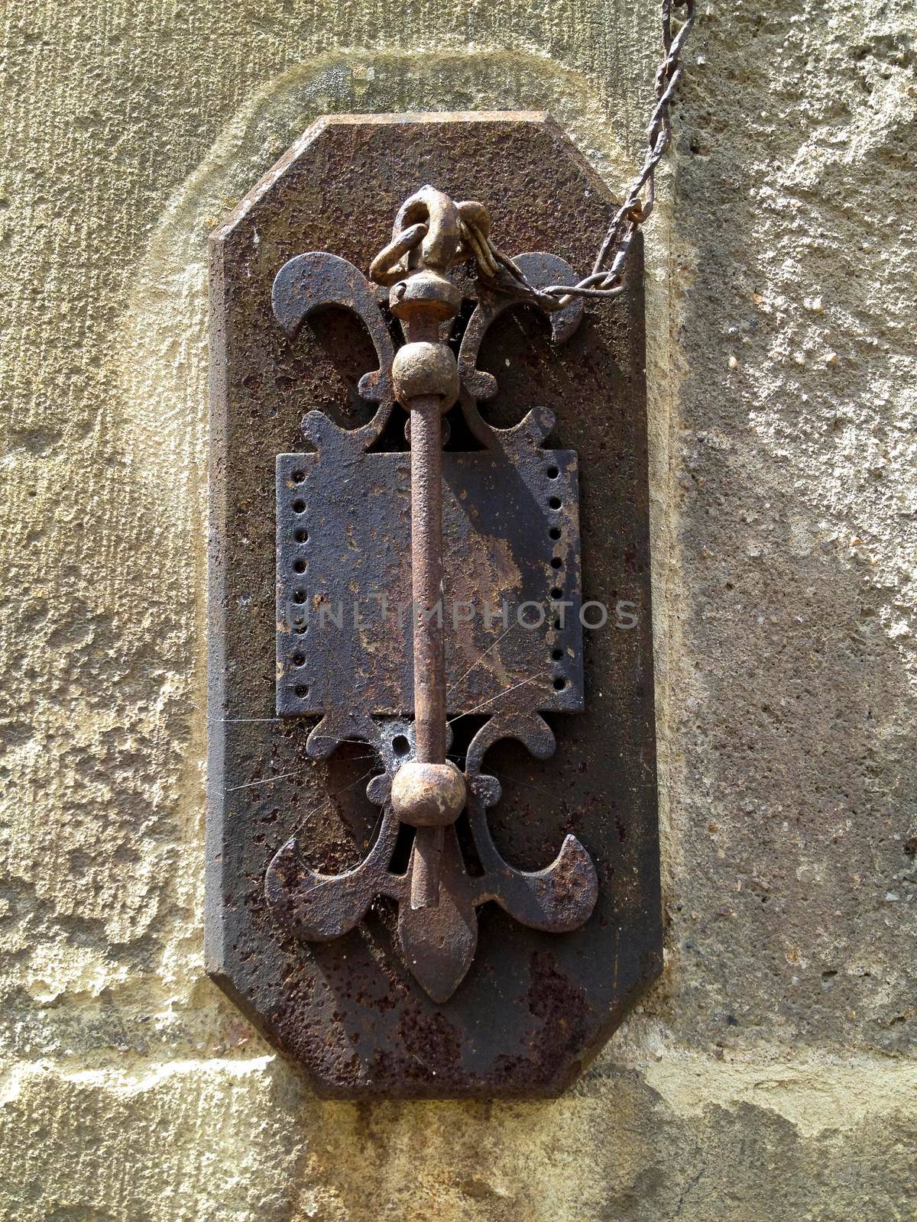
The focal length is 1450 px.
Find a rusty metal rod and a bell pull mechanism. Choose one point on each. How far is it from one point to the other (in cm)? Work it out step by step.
Rusty metal rod: at (429, 614), depth ≈ 46.2 cm
Bell pull mechanism: at (432, 608), depth ≈ 46.3 cm
Difference in the image plane ≈ 0.2 cm
Depth difference = 46.3 - 46.2 = 0.1 cm
Distance = sqrt(difference in the image plane^2 + depth difference^2) = sqrt(0.2^2 + 0.1^2) = 0.2 cm
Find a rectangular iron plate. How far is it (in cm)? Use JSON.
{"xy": [477, 582], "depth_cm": 49.7}
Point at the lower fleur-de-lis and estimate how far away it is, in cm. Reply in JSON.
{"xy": [458, 890], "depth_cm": 47.9}
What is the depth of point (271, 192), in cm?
51.7
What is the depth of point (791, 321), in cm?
52.6
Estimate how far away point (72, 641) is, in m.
0.514
